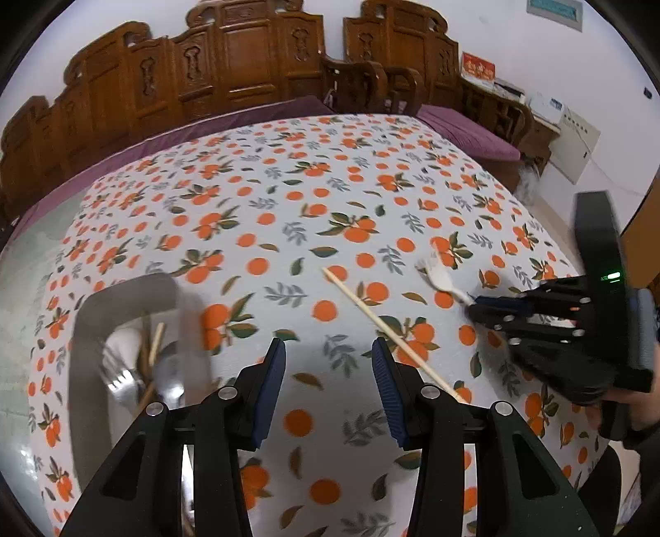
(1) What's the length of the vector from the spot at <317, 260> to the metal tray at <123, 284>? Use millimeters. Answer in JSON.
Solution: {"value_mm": 186}
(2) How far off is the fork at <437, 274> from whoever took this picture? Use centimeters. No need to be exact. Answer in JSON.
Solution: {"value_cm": 25}
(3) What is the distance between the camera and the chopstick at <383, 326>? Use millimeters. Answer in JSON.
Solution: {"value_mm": 208}
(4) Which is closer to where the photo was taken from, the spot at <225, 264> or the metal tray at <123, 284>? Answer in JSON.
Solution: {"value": "metal tray at <123, 284>"}
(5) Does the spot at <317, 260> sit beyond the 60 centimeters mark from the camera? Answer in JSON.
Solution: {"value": false}
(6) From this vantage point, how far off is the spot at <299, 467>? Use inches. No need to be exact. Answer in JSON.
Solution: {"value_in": 6}
